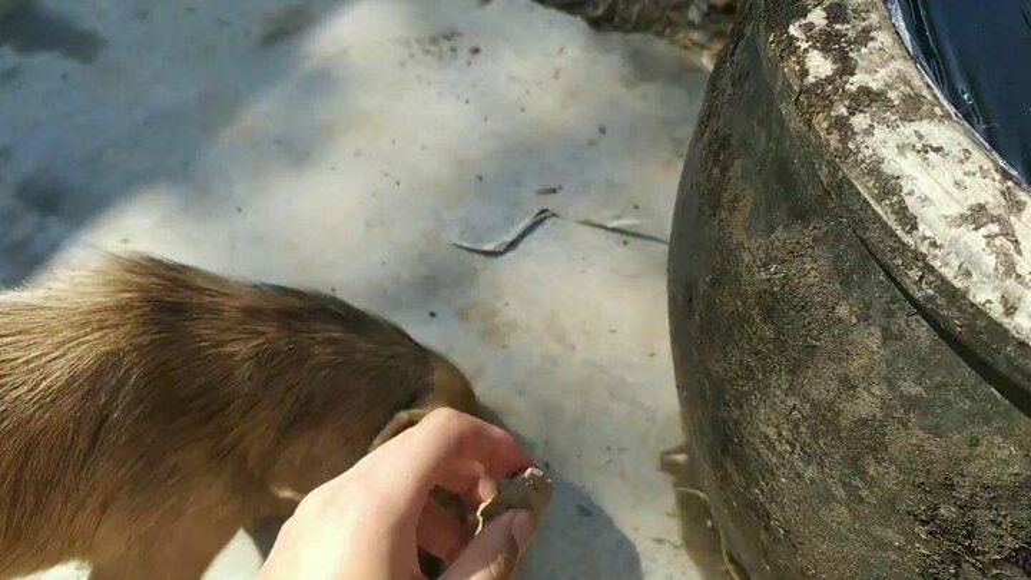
**Question:** Measure the width of the small object in hand at (517, 497) from the image. [m]
**Answer:** 0.03

